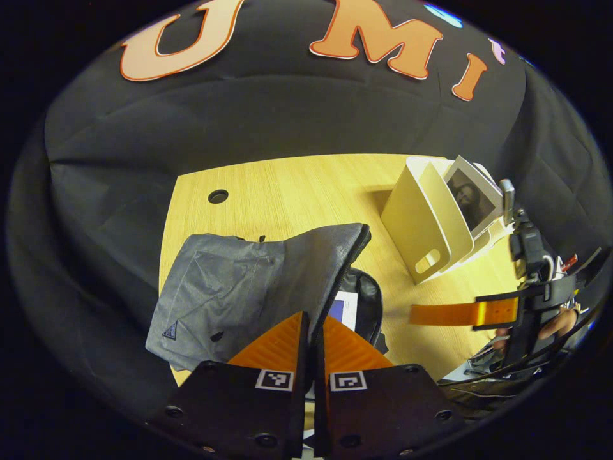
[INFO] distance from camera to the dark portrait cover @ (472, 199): 12.9 in.
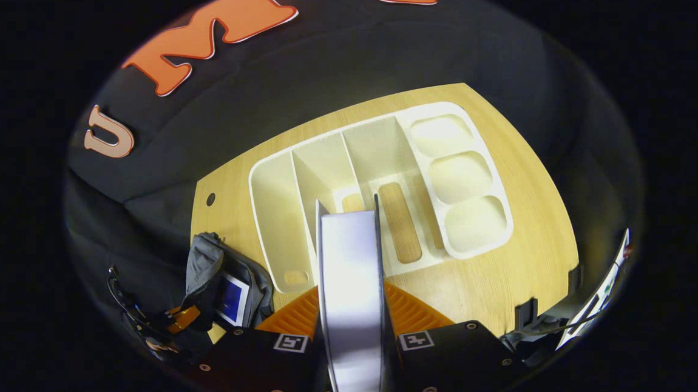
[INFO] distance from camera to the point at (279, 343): 2.2 in.
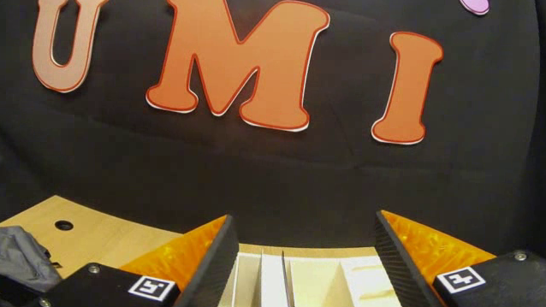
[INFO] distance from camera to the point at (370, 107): 23.6 in.
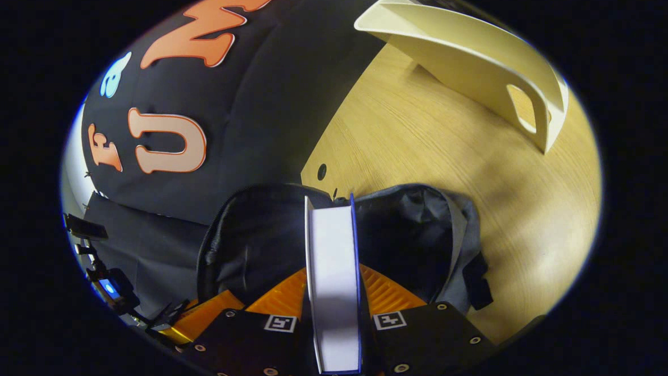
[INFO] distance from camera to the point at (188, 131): 15.9 in.
